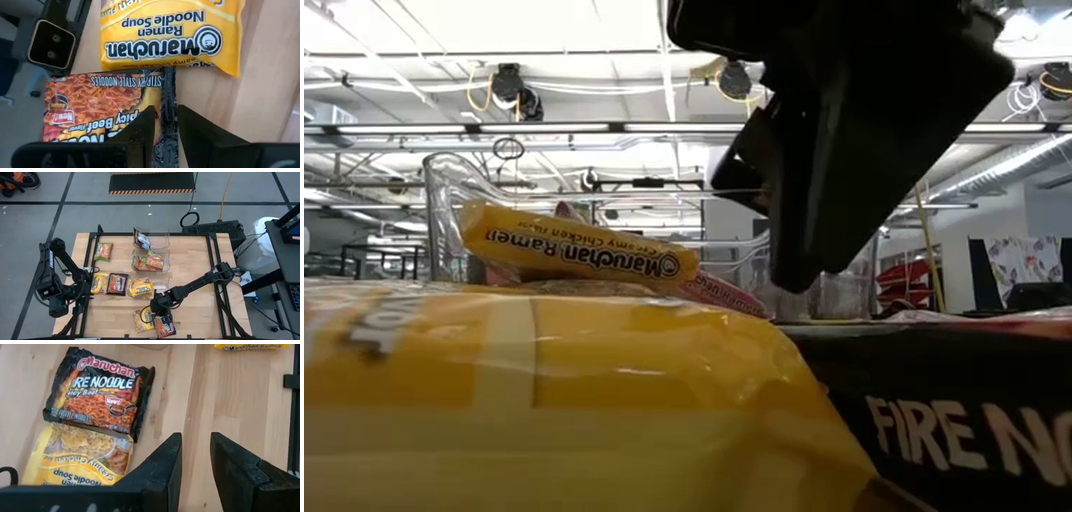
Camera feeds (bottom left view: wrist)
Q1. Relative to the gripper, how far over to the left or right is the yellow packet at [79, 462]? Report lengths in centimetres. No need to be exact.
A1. Left by 15 centimetres.

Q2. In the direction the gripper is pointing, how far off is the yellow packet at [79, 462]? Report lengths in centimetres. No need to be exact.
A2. 16 centimetres.

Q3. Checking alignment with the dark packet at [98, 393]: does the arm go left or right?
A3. Left.

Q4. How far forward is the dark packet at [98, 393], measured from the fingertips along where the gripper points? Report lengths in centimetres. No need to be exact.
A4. 21 centimetres.

